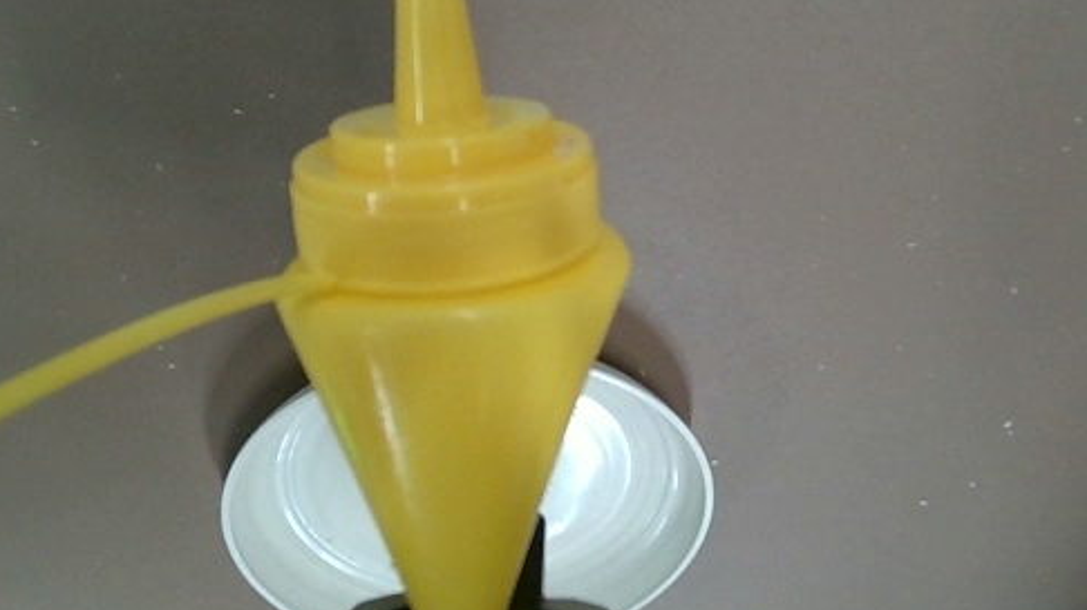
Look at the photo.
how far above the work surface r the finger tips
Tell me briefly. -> The tips are 153 mm up.
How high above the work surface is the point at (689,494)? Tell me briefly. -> Its height is 20 mm.
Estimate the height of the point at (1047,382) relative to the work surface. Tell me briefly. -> It's 0 mm up.
